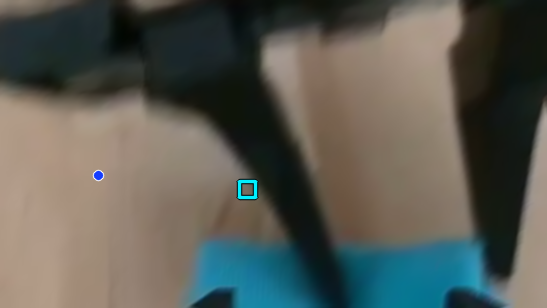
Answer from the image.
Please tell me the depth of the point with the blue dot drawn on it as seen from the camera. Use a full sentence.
The camera sees the point with the blue dot drawn on it at a depth of 8.4 in.
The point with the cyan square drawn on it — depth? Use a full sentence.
The point with the cyan square drawn on it is at a depth of 8.1 in.
